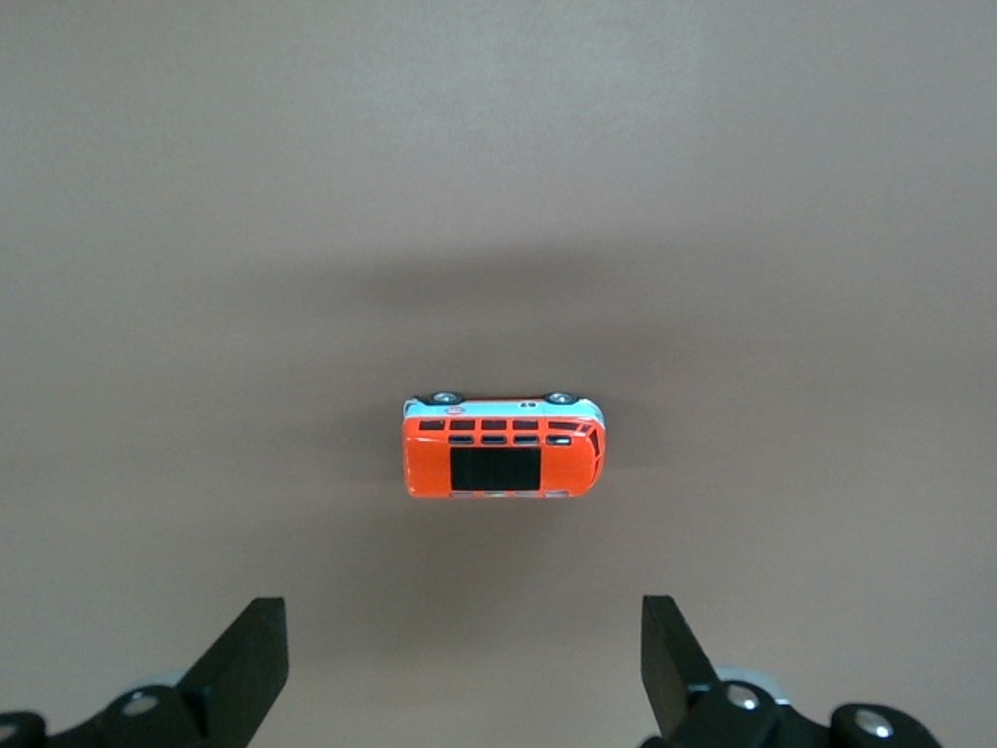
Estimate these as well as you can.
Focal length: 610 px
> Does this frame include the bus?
Yes.
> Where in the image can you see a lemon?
Not in frame.
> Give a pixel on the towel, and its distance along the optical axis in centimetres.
Can't see any towel.
